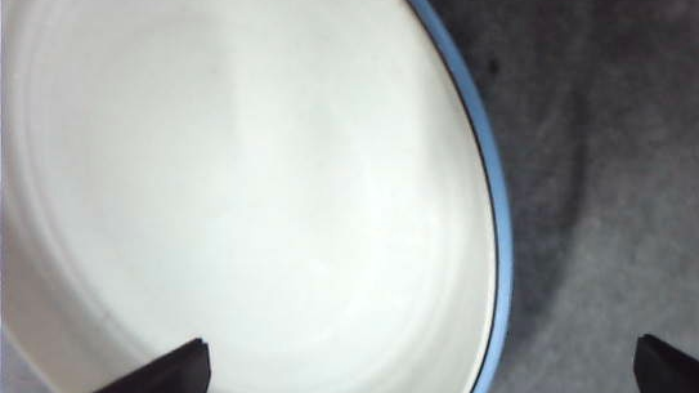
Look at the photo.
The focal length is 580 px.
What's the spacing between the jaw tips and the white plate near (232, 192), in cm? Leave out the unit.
11.3
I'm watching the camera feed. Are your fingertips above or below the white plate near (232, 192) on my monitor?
below
